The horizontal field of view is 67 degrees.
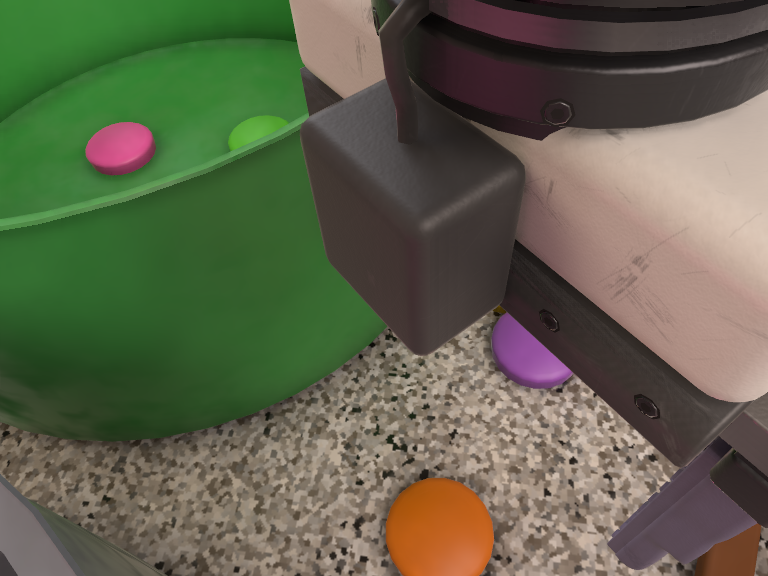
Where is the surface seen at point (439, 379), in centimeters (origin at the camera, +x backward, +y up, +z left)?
(-42.3, -6.7, -4.0)

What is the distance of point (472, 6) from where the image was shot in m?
0.067

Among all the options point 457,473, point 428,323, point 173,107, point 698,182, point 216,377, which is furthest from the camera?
point 173,107

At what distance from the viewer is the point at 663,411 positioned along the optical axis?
3.50 inches

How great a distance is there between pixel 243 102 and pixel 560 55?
0.603 metres

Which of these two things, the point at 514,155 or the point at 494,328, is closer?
the point at 514,155

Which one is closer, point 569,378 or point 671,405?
point 671,405

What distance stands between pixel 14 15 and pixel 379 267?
0.673 m

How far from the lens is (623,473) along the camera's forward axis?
37.7 cm

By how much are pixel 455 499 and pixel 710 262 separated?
12.61 inches

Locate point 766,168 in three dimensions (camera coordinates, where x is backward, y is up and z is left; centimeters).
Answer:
(-6.7, 1.4, -4.4)

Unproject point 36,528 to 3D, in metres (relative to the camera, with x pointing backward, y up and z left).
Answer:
(-0.157, -0.065, 0.094)

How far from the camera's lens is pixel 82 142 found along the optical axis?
595mm

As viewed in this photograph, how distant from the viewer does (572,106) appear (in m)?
0.069

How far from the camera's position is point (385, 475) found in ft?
1.261

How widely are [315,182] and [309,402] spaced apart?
1.110 feet

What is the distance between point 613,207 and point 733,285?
17 millimetres

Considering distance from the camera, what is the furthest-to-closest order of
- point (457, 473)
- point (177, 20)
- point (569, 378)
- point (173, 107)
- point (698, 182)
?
point (177, 20) → point (173, 107) → point (569, 378) → point (457, 473) → point (698, 182)

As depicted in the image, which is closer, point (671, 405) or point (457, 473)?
point (671, 405)

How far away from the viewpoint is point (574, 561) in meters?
0.348

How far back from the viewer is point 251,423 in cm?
41.1

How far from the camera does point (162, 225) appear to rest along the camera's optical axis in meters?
0.253

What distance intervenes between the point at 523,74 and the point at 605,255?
0.027 m
